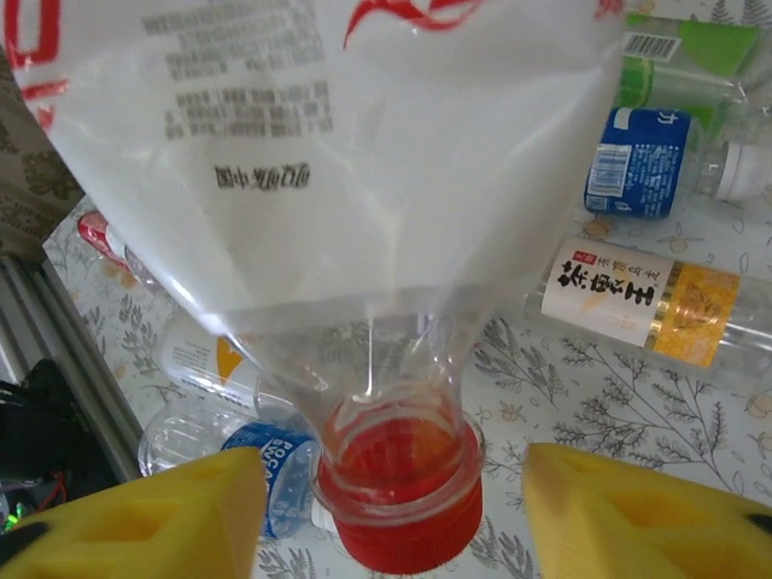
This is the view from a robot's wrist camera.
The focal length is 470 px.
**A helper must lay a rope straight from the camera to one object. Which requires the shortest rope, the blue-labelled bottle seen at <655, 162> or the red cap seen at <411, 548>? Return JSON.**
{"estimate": "the red cap"}

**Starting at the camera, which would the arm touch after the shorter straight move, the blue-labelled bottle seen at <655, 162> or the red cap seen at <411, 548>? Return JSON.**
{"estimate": "the red cap"}

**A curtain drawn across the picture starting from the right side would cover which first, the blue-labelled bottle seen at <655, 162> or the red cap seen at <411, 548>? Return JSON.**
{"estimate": "the blue-labelled bottle"}

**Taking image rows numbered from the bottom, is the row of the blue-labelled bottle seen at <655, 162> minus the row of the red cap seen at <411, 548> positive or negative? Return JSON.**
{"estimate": "positive"}

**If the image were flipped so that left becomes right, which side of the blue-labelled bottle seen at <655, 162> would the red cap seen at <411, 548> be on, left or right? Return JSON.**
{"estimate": "right"}

